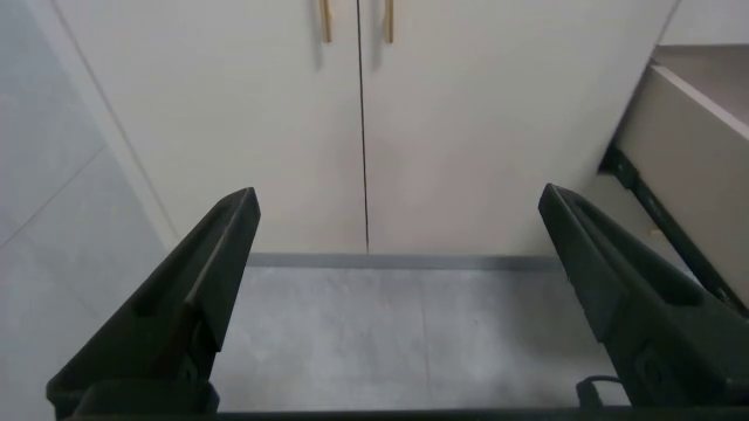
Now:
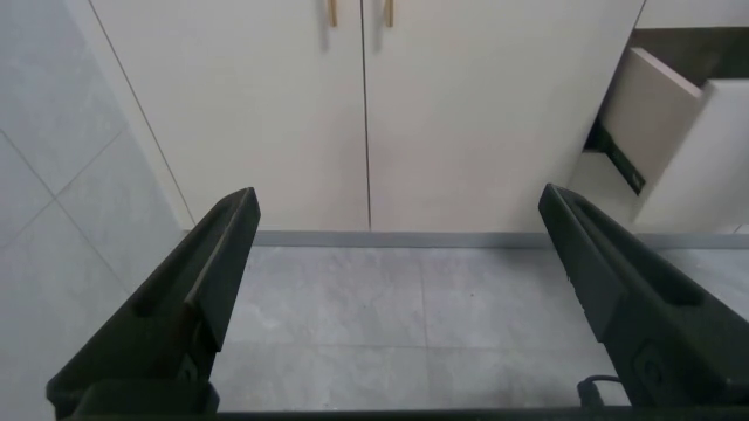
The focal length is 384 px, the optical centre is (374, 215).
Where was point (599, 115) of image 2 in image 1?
[617, 135]
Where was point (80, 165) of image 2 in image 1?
[49, 192]
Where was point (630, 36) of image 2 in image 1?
[653, 52]
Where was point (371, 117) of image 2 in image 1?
[369, 137]
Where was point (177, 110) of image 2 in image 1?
[159, 129]
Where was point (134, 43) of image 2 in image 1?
[109, 59]
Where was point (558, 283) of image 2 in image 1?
[567, 309]
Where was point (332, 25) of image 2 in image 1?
[326, 40]
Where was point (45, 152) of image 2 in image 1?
[6, 181]
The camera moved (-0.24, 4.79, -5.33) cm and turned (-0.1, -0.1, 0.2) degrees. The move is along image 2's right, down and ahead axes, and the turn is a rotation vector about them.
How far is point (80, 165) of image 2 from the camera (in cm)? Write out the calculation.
Same point in image 1: (49, 192)
Lens distortion: small
Corrected for the turn = (49, 192) rotated by (0.1, 0.1, -0.2) degrees = (50, 192)
Parallax in x = 50 - 80 = -30 px
Pixels from centre = 50 - 374 = -324 px
Depth = (focal length * move right - pixels from centre * move ahead) / parallax = (384 * (-0.24) - (-324) * (-5.33)) / (-30) = (-92.16 - 1726.92) / (-30) = -1819.08 / (-30) = 60.6 cm
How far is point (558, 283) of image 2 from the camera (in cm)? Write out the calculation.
Same point in image 1: (567, 309)
Lens distortion: small
Corrected for the turn = (567, 309) rotated by (0.1, 0.1, -0.2) degrees = (568, 308)
Parallax in y = 308 - 283 = 25 px
Pixels from centre = 308 - 215 = 93 px
Depth = (focal length * move down - pixels from centre * move ahead) / parallax = (384 * 4.79 - 93 * (-5.33)) / 25 = (1839.36 - (-495.69)) / 25 = 2335.05 / 25 = 93.4 cm
